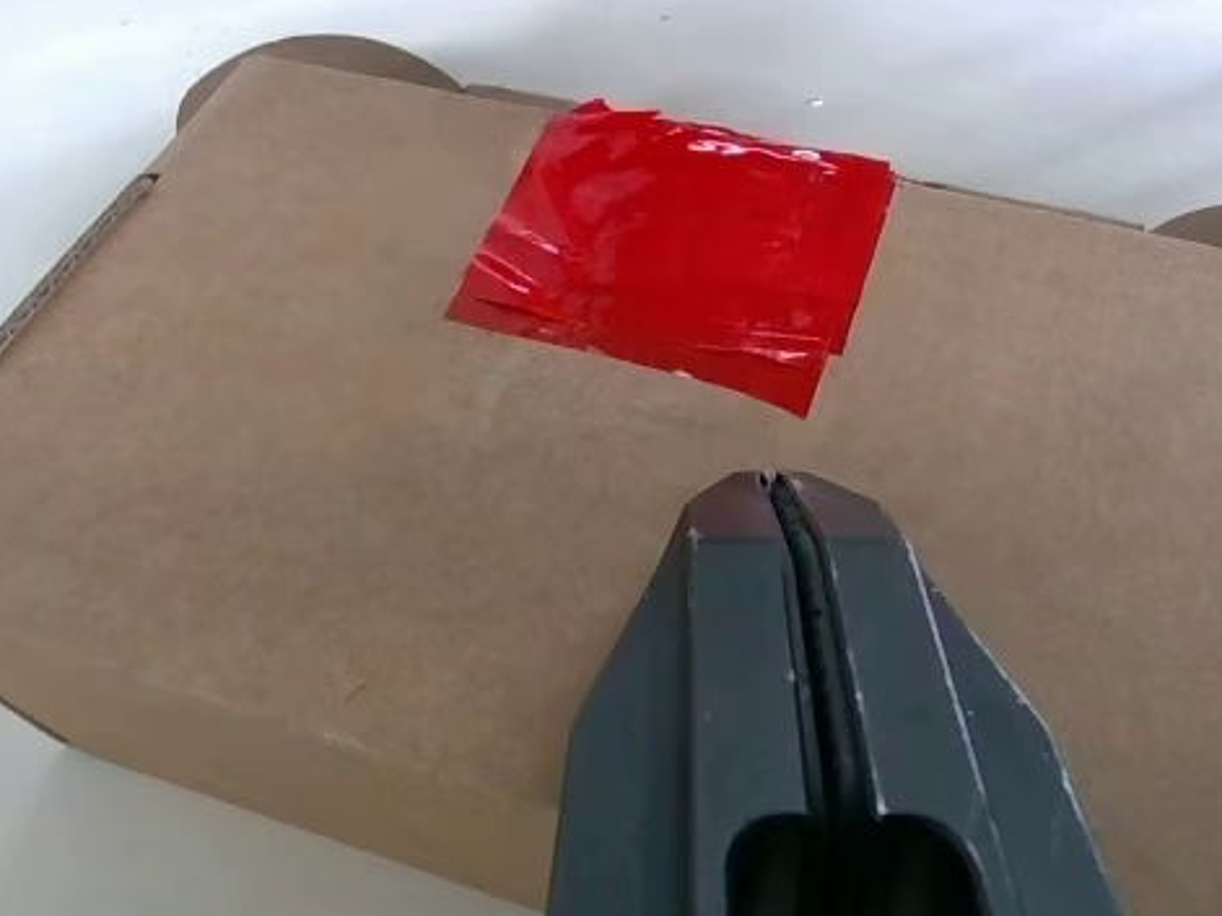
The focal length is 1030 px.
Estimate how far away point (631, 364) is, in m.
0.112
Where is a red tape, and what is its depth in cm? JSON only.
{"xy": [675, 255], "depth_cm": 11.9}
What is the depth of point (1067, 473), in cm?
10.6
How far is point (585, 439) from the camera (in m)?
0.107
